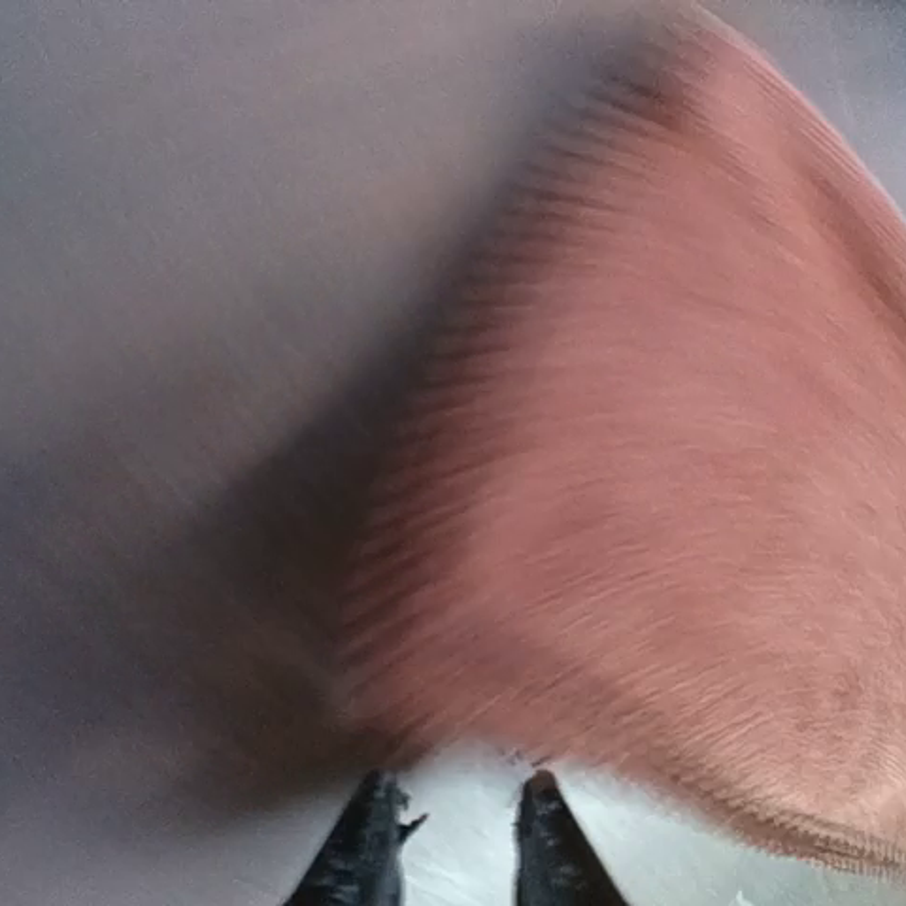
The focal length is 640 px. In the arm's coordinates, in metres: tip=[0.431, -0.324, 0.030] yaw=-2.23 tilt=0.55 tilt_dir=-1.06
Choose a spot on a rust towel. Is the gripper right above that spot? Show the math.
Rust towel: at (701, 538)
Spot straight below the gripper: (433, 761)
Offset right in the image ≈ 0.057 m
Offset up in the image ≈ 0.042 m
Image right, in the arm's axes = (cos(yaw), sin(yaw)) = (cos(-2.23), sin(-2.23)) = (-0.612, -0.790)
Image up, in the arm's axes = (-sin(yaw), cos(yaw)) = (0.790, -0.612)
Move = offset right × image right + offset up × image up = 0.057 × (-0.612, -0.790) + 0.042 × (0.790, -0.612) = (-0.002, -0.071) m
Target = tip + move = (0.431, -0.324) + (-0.002, -0.071) = (0.429, -0.395) m
Distance to move = √((-0.002)² + (-0.071)²) = 0.071 m
Lined up (within 0.02 m)? 0.071 ≥ 0.02, so no
